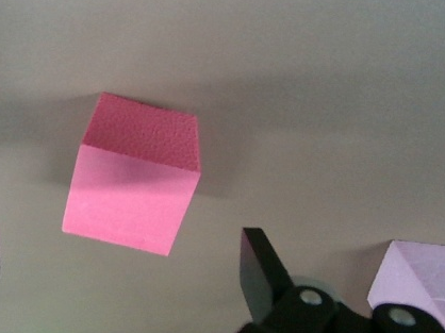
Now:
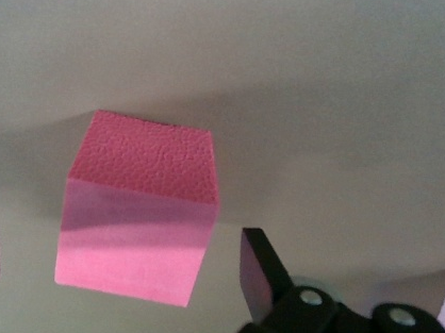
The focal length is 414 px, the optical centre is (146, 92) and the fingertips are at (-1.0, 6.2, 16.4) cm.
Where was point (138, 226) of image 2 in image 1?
[134, 187]
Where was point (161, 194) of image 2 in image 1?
[155, 161]
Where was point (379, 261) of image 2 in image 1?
[326, 234]
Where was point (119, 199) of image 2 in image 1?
[121, 164]
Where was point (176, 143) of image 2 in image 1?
[167, 123]
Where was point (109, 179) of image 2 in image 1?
[113, 147]
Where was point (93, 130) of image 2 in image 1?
[99, 108]
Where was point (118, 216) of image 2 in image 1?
[119, 178]
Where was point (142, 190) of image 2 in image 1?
[140, 158]
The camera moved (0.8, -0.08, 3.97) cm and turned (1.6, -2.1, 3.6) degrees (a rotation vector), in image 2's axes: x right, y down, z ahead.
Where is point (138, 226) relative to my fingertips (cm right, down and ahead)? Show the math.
Same point in image 1: (134, 187)
Lens distortion: small
Corrected for the turn = (134, 187) rotated by (-1.6, 2.1, -3.6) degrees = (156, 199)
Parallax in y = 199 − 226 = -27 px
Pixels from centre = 199 − 92 = 107 px
Depth = (focal length × move down − pixels from centre × move ahead) ÷ parallax = (414 × (-0.08) − 107 × 3.97) ÷ (-27) = (-33.12 − 424.79) ÷ (-27) = -457.91 ÷ (-27) = 17.0 cm
Right of the camera = (x − centre x) × depth ÷ focal length = (138 − 146) × 17.0 ÷ 414 = -0.3 cm
Down from the camera = (y − centre y) × depth ÷ focal length = (226 − 92) × 17.0 ÷ 414 = 5.5 cm
From the fingertips = (right, down, depth) − fingertips = (-0.3, 5.5, 17.0) − (-1.0, 6.2, 16.4) = (0.7, -0.7, 0.6) cm
Between the fingers? maybe
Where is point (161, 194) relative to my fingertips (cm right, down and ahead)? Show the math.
Same point in image 1: (155, 161)
Lens distortion: small
Corrected for the turn = (155, 161) rotated by (-1.6, 2.1, -3.6) degrees = (175, 172)
Parallax in y = 172 − 194 = -22 px
Pixels from centre = 172 − 92 = 80 px
Depth = (focal length × move down − pixels from centre × move ahead) ÷ parallax = (414 × (-0.08) − 80 × 3.97) ÷ (-22) = (-33.12 − 317.6) ÷ (-22) = -350.72 ÷ (-22) = 15.9 cm
Right of the camera = (x − centre x) × depth ÷ focal length = (161 − 146) × 15.9 ÷ 414 = 0.6 cm
Down from the camera = (y − centre y) × depth ÷ focal length = (194 − 92) × 15.9 ÷ 414 = 3.9 cm
From the fingertips = (right, down, depth) − fingertips = (0.6, 3.9, 15.9) − (-1.0, 6.2, 16.4) = (1.6, -2.3, -0.5) cm
Between the fingers? no
